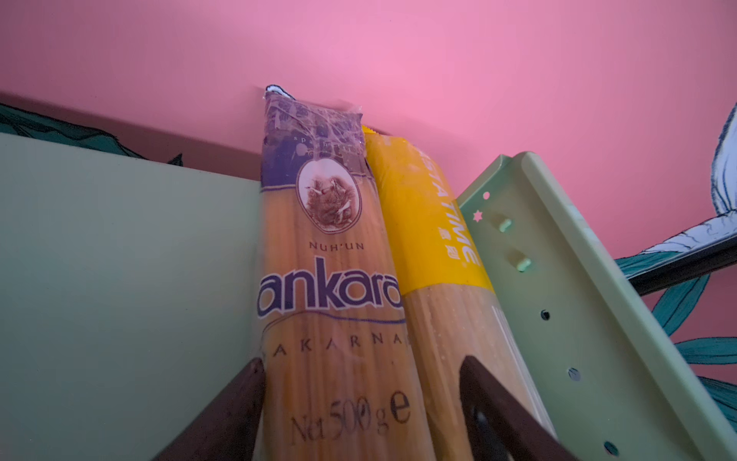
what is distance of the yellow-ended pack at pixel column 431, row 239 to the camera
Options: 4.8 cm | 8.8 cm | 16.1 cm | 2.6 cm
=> 16.1 cm
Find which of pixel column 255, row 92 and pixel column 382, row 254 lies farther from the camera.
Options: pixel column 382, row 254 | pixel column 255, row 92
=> pixel column 255, row 92
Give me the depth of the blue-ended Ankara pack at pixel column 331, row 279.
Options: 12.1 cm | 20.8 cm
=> 12.1 cm
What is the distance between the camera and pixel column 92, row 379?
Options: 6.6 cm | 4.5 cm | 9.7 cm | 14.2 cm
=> 9.7 cm
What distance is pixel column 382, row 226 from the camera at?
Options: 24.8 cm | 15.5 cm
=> 15.5 cm
